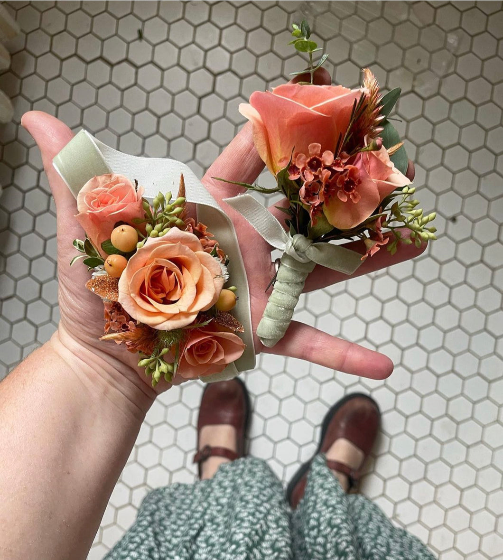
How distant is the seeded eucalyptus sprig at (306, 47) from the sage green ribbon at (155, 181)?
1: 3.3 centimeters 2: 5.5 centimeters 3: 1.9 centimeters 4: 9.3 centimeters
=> 4
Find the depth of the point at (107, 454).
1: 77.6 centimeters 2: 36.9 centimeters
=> 2
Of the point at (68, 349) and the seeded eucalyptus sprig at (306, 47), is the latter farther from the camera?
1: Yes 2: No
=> 2
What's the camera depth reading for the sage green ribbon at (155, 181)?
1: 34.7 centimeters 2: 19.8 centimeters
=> 1
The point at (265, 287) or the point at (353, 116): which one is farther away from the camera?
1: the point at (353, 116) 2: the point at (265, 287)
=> 2
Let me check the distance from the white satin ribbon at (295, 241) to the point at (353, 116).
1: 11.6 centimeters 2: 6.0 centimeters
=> 2
